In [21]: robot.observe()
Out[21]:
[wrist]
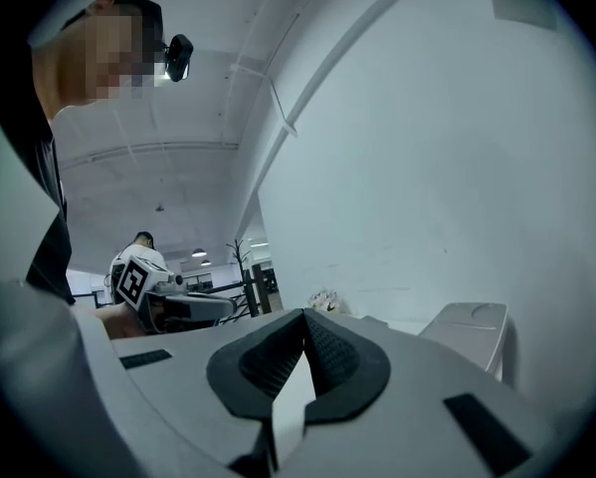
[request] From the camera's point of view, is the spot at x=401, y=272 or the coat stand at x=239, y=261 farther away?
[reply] the coat stand at x=239, y=261
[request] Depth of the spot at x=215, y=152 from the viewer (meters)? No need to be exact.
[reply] ~2.6 metres
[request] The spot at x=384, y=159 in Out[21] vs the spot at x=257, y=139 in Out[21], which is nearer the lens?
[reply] the spot at x=384, y=159 in Out[21]
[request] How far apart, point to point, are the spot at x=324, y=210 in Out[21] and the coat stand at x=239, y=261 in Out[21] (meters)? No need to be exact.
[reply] ~2.0 metres
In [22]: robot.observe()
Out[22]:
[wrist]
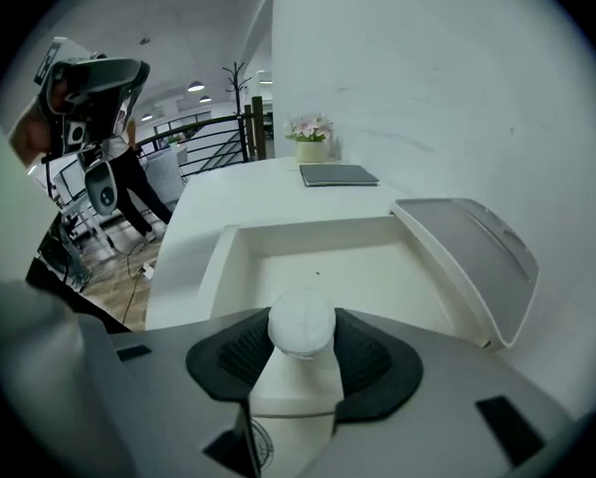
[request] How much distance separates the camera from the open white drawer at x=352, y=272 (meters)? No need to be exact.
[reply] ~0.2 metres
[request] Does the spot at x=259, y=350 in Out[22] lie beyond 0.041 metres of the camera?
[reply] yes
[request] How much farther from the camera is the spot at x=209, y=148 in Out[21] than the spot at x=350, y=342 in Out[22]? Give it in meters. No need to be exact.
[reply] 2.1 metres
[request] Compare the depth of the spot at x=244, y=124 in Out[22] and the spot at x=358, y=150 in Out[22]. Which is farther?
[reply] the spot at x=244, y=124 in Out[22]
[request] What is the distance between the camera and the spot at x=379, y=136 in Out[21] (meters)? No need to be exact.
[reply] ~0.5 metres
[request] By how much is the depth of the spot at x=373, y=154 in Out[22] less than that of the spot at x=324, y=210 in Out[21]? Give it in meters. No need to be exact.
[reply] 0.4 metres
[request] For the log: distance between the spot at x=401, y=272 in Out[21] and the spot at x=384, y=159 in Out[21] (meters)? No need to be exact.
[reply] ~0.5 metres
